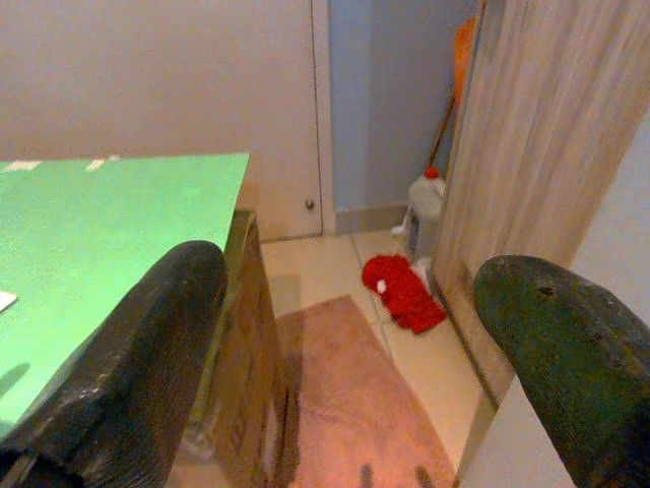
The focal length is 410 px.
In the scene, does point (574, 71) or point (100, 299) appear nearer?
point (100, 299)

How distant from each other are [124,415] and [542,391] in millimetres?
74

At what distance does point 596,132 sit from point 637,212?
255 mm

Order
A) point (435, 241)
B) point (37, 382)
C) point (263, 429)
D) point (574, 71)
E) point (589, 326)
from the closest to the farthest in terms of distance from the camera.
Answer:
point (589, 326)
point (37, 382)
point (574, 71)
point (263, 429)
point (435, 241)

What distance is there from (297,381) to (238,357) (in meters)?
0.48

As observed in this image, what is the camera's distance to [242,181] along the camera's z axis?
1.835 ft

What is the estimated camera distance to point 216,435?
37.5 cm

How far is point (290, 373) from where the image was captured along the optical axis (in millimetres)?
908

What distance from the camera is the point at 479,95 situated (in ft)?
2.30

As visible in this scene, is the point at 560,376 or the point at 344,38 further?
the point at 344,38

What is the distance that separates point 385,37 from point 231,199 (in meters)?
0.64

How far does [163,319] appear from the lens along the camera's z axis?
69 mm

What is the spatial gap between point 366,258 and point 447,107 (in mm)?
454

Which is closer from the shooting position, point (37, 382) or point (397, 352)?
point (37, 382)

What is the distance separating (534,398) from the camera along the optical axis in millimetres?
83

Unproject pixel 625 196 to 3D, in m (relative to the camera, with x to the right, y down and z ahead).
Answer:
(0.192, -0.028, 0.262)

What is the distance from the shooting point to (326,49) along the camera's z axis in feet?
3.08

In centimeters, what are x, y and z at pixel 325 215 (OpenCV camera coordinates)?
(-0.1, -7.4, 120.4)

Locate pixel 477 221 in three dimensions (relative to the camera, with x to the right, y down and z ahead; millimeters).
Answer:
(282, -36, 759)

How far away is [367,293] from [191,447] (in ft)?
2.43

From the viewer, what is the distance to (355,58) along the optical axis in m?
0.96

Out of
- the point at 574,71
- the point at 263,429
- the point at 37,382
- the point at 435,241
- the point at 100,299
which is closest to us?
the point at 37,382

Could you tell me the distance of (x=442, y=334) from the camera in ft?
3.17
